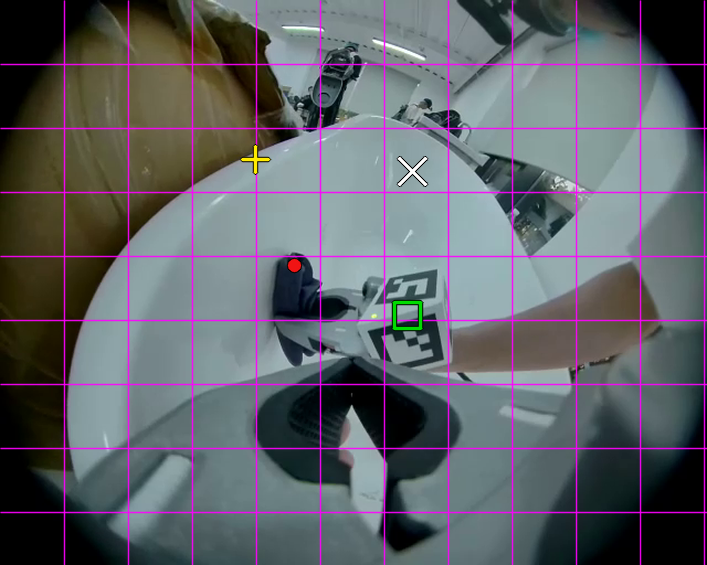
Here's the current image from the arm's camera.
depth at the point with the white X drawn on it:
0.728 m.
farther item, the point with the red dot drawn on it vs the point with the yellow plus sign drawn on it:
The point with the red dot drawn on it.
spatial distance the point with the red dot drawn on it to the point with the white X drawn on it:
0.843 m.
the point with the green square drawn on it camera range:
0.112 m.
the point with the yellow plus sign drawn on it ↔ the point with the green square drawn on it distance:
0.182 m.
